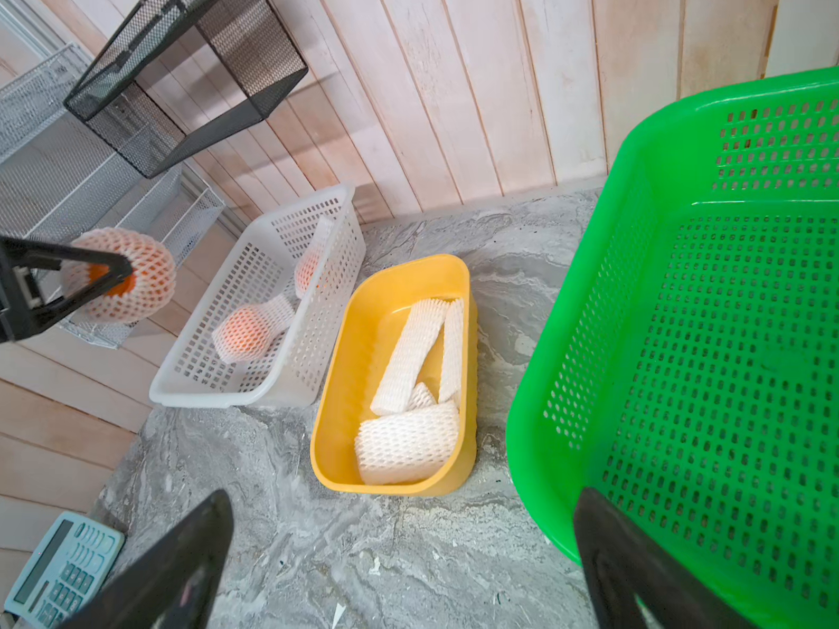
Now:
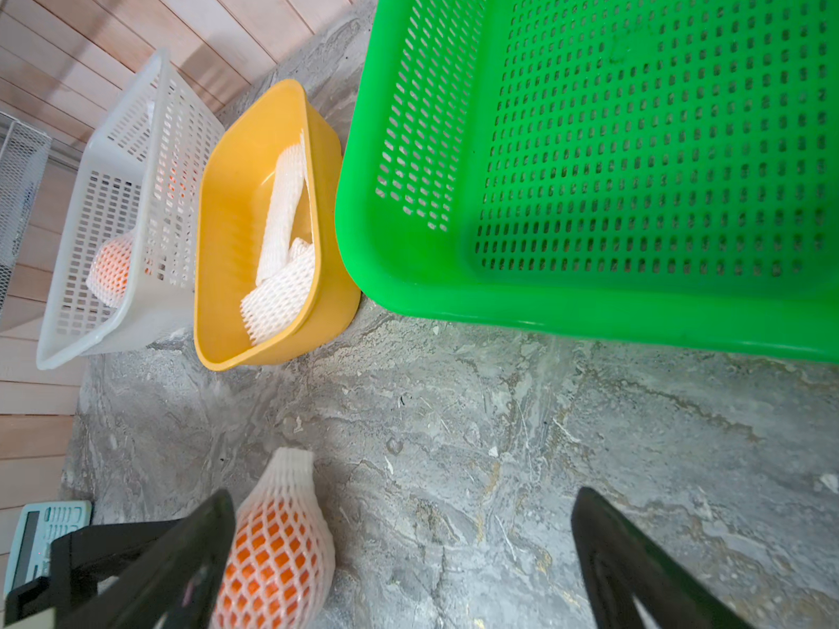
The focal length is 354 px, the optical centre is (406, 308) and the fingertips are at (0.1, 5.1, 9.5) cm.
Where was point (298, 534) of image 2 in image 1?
out of view
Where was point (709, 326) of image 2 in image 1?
out of view
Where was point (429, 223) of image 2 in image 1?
[569, 442]
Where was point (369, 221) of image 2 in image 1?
[534, 434]
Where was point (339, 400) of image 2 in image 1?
[427, 562]
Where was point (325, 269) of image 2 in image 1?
[464, 442]
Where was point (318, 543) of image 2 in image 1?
out of view
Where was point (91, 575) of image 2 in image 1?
out of view
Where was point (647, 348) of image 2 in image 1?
out of view
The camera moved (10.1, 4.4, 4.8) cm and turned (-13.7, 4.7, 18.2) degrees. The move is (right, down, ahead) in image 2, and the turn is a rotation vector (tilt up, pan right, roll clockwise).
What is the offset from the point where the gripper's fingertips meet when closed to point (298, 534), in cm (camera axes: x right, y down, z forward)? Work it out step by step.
Same point in image 1: out of view, so can't triangulate
Estimated depth ≈ 23.2 cm
Right of the camera ≈ -7.1 cm
Down from the camera ≈ 13.9 cm
Offset = (right, down, depth) − fingertips = (-7.1, 13.9, 23.2) − (0.1, 5.1, 9.5) = (-7.2, 8.8, 13.7) cm
Between the fingers? no
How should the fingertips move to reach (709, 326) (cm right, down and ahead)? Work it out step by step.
Same point in image 1: out of view, so can't triangulate
Estimated depth ≈ 10.6 cm
Right of the camera = (x − centre x) × depth ÷ focal length = (709 − 406) × 10.6 ÷ 354 = 9.1 cm
Down from the camera = (y − centre y) × depth ÷ focal length = (326 − 308) × 10.6 ÷ 354 = 0.5 cm
Offset = (right, down, depth) − fingertips = (9.1, 0.5, 10.6) − (0.1, 5.1, 9.5) = (9.0, -4.6, 1.1) cm
Between the fingers? no
